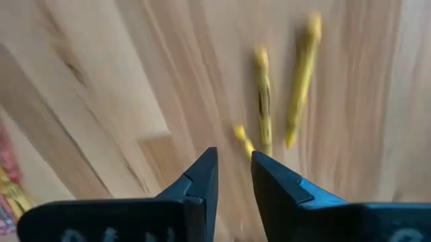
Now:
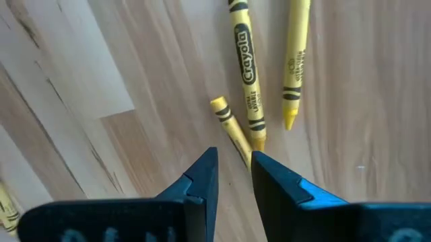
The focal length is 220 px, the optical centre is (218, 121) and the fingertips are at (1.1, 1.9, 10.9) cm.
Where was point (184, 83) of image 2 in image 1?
[214, 117]
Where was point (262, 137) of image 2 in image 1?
[270, 154]
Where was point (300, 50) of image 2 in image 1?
[301, 97]
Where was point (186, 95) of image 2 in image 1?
[214, 125]
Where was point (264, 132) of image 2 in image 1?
[271, 152]
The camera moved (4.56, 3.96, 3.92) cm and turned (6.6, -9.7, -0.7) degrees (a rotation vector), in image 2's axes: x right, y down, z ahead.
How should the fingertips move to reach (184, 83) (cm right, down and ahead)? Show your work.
Same point in image 1: (214, 117)
Lens distortion: small
With the camera's turn undone = (214, 117) rotated by (-6.6, 9.7, 0.7) degrees = (252, 143)
Shift in x = 252 − 184 = 68 px
Pixels from centre = 252 − 218 = 34 px
Depth = (focal length × move right − pixels from centre × move ahead) / shift = (220 × 4.56 − 34 × 3.92) / 68 = (1003.2 − 133.28) / 68 = 869.92 / 68 = 12.8 cm
Right of the camera = (x − centre x) × depth / focal length = (184 − 218) × 12.8 / 220 = -2.0 cm
Down from the camera = (y − centre y) × depth / focal length = (83 − 121) × 12.8 / 220 = -2.2 cm
From the fingertips = (right, down, depth) − fingertips = (-2.0, -2.2, 12.8) − (1.1, 1.9, 10.9) = (-3.1, -4.1, 1.9) cm
If I closed now, would that point be between the fingertips? no
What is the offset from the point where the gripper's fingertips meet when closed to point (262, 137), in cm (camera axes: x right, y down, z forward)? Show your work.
Same point in image 1: (270, 154)
Lens distortion: small
With the camera's turn undone = (270, 154) rotated by (-6.6, 9.7, 0.7) degrees = (313, 184)
Shift in x = 313 − 262 = 51 px
Pixels from centre = 313 − 218 = 95 px
Depth = (focal length × move right − pixels from centre × move ahead) / shift = (220 × 4.56 − 95 × 3.92) / 51 = (1003.2 − 372.4) / 51 = 630.8 / 51 = 12.4 cm
Right of the camera = (x − centre x) × depth / focal length = (262 − 218) × 12.4 / 220 = 2.5 cm
Down from the camera = (y − centre y) × depth / focal length = (137 − 121) × 12.4 / 220 = 0.9 cm
From the fingertips = (right, down, depth) − fingertips = (2.5, 0.9, 12.4) − (1.1, 1.9, 10.9) = (1.4, -1.0, 1.5) cm
If I closed now, would that point be between the fingertips? no
